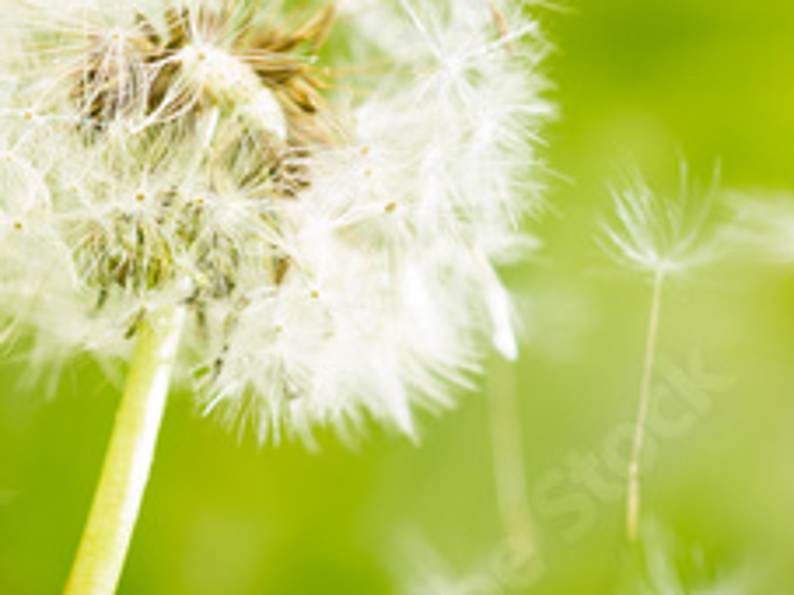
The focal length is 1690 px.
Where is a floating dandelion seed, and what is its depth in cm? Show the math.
Position in the image: (659, 260)
Edge pixels: (627, 537), (683, 166)
Size in pixels = √((683 − 627)² + (537 − 166)²) = 375 px
True size ≈ 1.9 cm
Distance = focal length × true size ÷ size in pixels = 1690 × 1.9 ÷ 375 = 8.6 cm
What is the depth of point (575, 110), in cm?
10.3
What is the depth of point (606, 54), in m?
0.10
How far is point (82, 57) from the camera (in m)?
0.07
